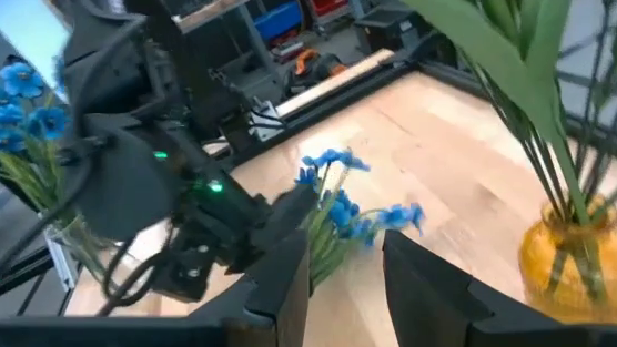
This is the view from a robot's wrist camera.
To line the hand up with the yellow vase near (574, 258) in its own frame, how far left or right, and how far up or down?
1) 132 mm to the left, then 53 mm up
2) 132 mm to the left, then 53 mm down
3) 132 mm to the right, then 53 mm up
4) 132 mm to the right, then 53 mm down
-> 4) 132 mm to the right, then 53 mm down
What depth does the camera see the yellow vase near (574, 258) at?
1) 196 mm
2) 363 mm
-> 1) 196 mm
